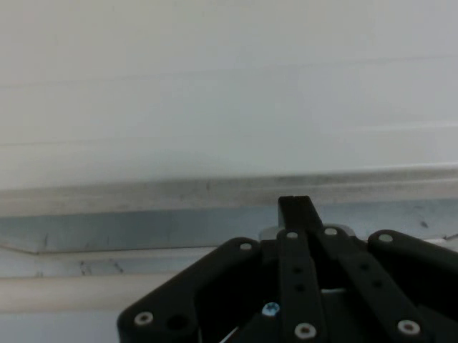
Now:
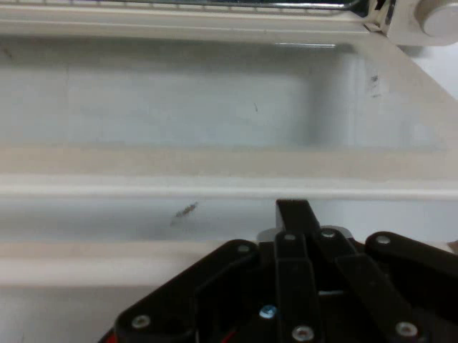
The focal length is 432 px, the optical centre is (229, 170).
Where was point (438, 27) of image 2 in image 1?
out of view
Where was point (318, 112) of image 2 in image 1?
hidden
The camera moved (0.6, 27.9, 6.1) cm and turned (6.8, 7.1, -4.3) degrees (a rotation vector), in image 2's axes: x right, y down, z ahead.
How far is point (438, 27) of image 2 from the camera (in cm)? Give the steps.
In image 1: out of view, so can't triangulate
Depth ~ 36.9 cm
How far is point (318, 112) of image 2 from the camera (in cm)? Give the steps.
In image 1: hidden, so can't triangulate
Depth ~ 42.7 cm
